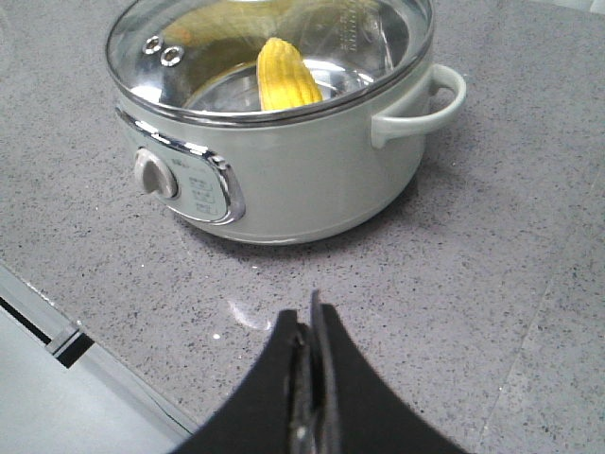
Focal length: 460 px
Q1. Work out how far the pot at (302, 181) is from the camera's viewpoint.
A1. 30.4 cm.

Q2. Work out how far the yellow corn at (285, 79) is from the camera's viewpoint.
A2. 37.1 cm.

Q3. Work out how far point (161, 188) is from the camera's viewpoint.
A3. 32.6 cm.

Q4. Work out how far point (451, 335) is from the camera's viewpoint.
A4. 32.0 cm.

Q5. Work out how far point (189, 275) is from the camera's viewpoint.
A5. 37.1 cm.

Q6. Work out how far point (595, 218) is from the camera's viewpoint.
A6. 37.3 cm.

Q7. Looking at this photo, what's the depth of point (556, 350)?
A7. 30.6 cm.

